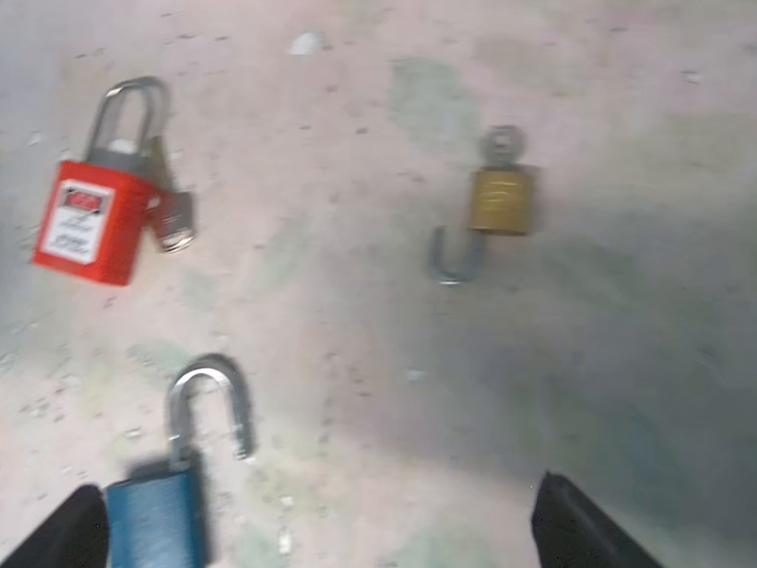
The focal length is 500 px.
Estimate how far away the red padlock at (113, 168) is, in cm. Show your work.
Physical span: about 9.4 cm
Edges: (80, 276), (141, 78)
Span in the image = sqrt((141 - 80)^2 + (276 - 78)^2) = 207 px
Depth = focal length * physical span / span in the image = 500 * 9.4 / 207 = 22.7 cm
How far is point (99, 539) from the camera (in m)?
0.092
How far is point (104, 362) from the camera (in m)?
0.219
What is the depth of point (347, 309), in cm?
19.2
